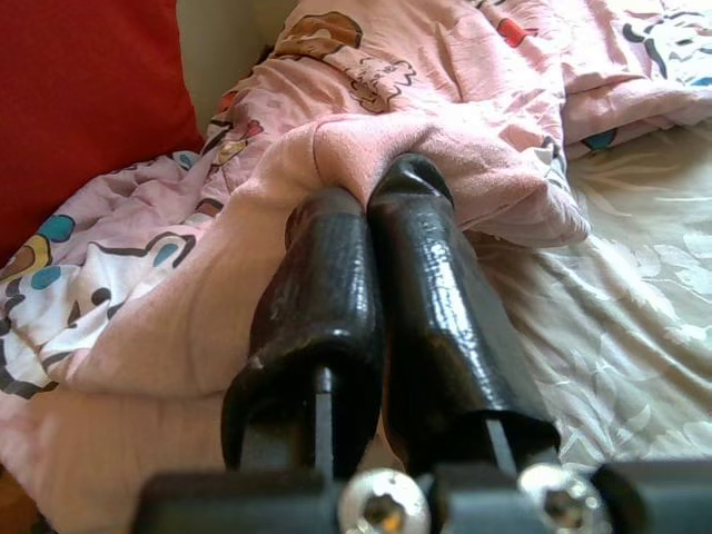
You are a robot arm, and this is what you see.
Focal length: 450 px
farther target (the point at column 302, row 16, the point at column 157, row 164) = The point at column 302, row 16
estimated depth of the point at column 63, row 267 = 16 in
the point at column 387, row 70 camera depth = 25 in
the point at column 88, row 296 depth from viewpoint = 15 in
the point at column 319, row 156 depth value = 4 in
